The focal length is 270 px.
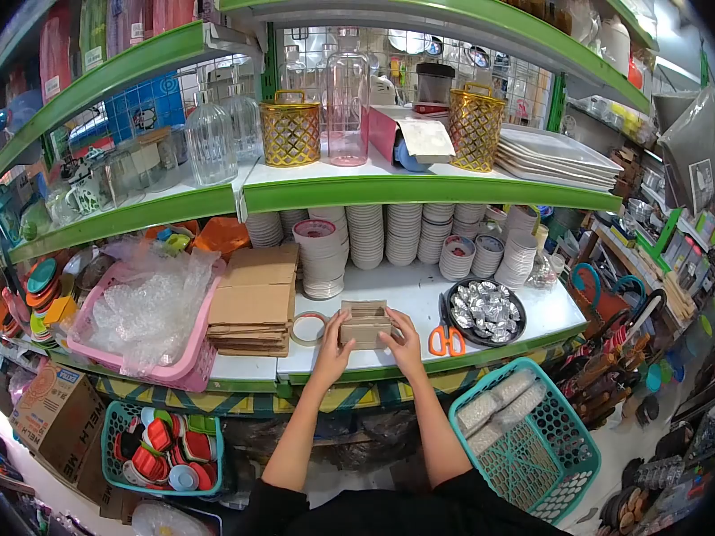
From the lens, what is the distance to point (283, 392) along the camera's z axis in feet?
1.802

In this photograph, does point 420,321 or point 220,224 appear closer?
point 420,321

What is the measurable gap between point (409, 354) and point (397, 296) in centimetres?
22.3

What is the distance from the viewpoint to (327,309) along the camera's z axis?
0.648m

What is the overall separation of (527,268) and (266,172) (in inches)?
26.59

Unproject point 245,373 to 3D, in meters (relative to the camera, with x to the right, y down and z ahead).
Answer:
(-0.232, 0.222, 0.507)

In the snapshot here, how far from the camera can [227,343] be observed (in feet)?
1.673

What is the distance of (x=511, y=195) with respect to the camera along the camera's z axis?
40.7 cm

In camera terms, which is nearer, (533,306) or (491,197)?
(491,197)

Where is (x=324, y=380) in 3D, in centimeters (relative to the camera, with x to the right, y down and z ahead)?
(-5.9, 20.3, 46.4)

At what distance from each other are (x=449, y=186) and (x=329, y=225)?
0.292 m

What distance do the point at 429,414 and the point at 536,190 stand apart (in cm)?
44.6

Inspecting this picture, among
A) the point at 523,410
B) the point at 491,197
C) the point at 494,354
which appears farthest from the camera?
the point at 494,354

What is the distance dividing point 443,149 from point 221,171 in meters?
0.330

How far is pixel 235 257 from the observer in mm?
566

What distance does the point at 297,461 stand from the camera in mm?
363

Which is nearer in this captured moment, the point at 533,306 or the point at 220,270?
the point at 220,270

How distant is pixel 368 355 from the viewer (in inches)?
22.23

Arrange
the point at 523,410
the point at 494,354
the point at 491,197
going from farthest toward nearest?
the point at 494,354
the point at 523,410
the point at 491,197

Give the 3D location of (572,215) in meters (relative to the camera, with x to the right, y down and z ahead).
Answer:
(2.309, -0.553, 2.231)

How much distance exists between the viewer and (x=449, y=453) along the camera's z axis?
0.369 meters

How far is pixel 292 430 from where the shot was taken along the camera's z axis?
0.393 meters

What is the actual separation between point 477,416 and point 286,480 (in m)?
0.445
